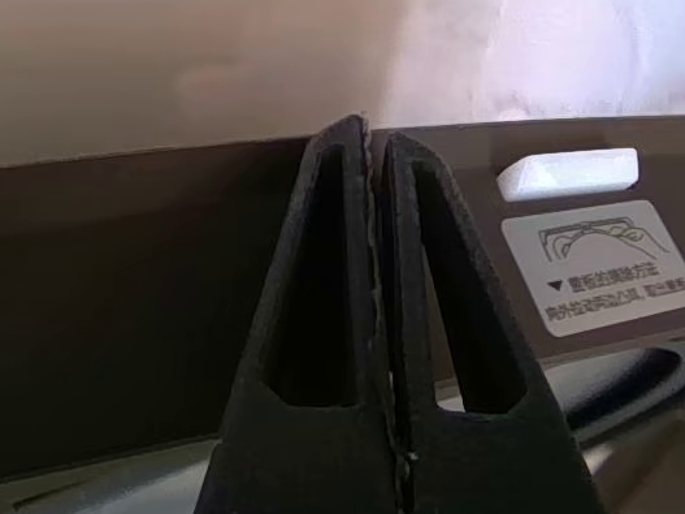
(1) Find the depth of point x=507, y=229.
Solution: 14.8 centimeters
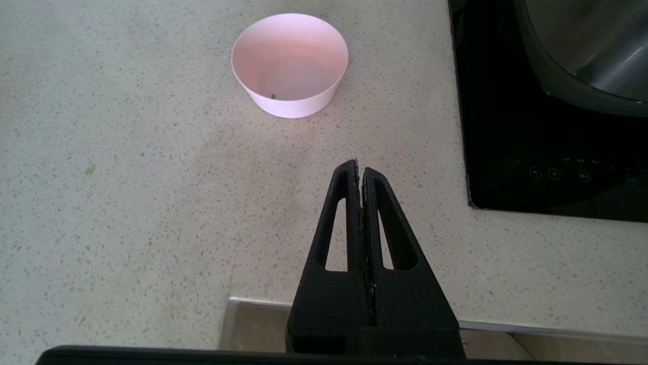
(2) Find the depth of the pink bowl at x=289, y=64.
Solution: 36.3 centimeters
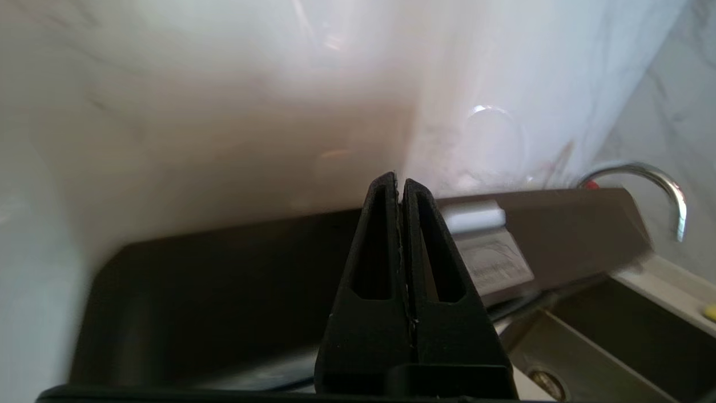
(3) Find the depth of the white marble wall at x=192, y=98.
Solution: 19.5 centimeters
